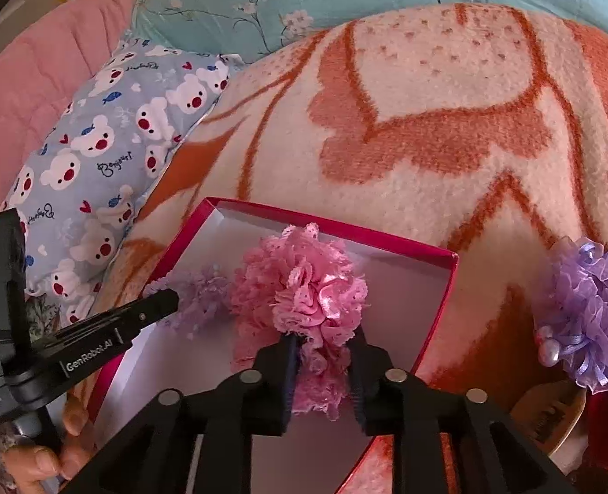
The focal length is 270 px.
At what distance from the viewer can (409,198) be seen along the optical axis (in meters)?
0.16

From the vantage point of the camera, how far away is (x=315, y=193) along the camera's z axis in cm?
20.6

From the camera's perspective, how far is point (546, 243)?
11.0cm

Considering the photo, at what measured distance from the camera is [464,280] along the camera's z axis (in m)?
0.12

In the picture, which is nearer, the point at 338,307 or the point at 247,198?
the point at 338,307

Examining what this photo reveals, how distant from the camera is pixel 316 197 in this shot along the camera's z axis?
0.20m

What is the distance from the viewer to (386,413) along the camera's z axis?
0.216ft

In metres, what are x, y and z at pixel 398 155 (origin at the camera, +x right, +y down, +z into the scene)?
(0.068, -0.068, 0.183)

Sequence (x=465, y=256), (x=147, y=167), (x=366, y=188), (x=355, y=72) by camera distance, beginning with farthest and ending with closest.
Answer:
(x=147, y=167), (x=355, y=72), (x=366, y=188), (x=465, y=256)

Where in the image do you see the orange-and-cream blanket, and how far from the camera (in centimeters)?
(443, 97), 18.2 centimeters

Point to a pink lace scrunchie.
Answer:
(302, 296)

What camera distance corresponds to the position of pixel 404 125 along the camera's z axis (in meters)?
0.19

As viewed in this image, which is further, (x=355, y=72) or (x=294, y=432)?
(x=355, y=72)

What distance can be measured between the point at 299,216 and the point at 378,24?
0.25 meters

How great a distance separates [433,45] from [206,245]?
0.29m

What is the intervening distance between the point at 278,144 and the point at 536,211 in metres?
0.23

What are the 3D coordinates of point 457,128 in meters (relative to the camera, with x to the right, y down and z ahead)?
(0.114, -0.091, 0.166)

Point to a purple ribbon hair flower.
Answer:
[598,317]

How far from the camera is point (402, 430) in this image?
55 millimetres

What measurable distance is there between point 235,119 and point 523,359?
394 mm
